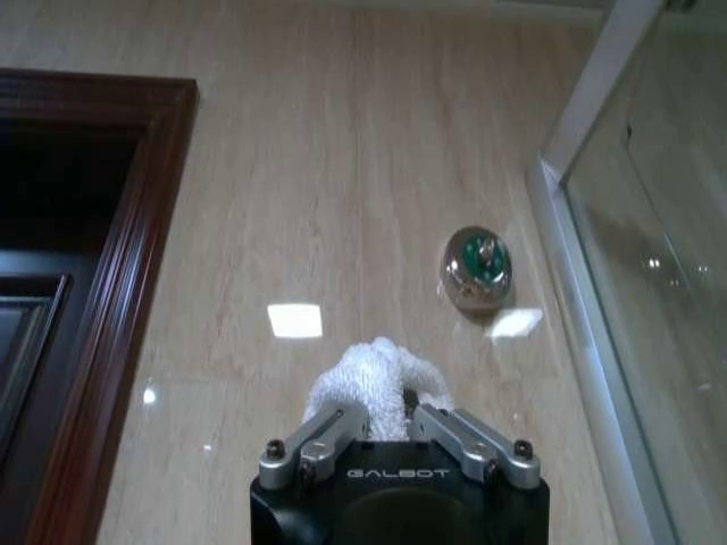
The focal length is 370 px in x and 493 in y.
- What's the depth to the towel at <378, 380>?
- ~17.9 cm
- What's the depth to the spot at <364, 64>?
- ~65.2 cm
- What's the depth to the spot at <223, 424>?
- ~38.2 cm
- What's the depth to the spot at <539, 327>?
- ~45.5 cm
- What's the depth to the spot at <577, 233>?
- ~47.5 cm
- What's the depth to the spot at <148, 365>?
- ~40.2 cm
